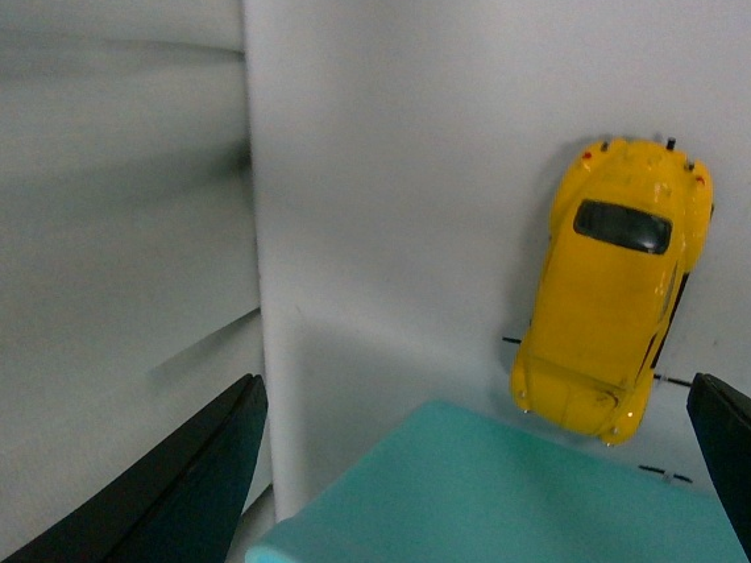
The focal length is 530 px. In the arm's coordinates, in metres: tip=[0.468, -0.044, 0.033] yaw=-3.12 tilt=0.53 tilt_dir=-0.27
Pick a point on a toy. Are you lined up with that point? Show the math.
Toy: at (613, 284)
Where the gripper would land: (565, 265)
Gap right in the picture ≈ 0.015 m
Gap up in the picture ≈ -0.002 m
Picture right, in the arm's axes = (cos(yaw), sin(yaw)) = (cos(-3.12), sin(-3.12)) = (-1.000, -0.022)
Picture up, in the arm's axes = (-sin(yaw), cos(yaw)) = (0.022, -1.000)
Move = gap right · picture right + gap up · picture up = 0.015 · (-1.000, -0.022) + (-0.002) · (0.022, -1.000) = (-0.015, 0.002) m
New position = tip + move = (0.468, -0.044) + (-0.015, 0.002) = (0.453, -0.042) m
Length of the move = √((-0.015)² + 0.002²) = 0.015 m
Lined up (within 0.02 m)? 0.015 < 0.02, so yes
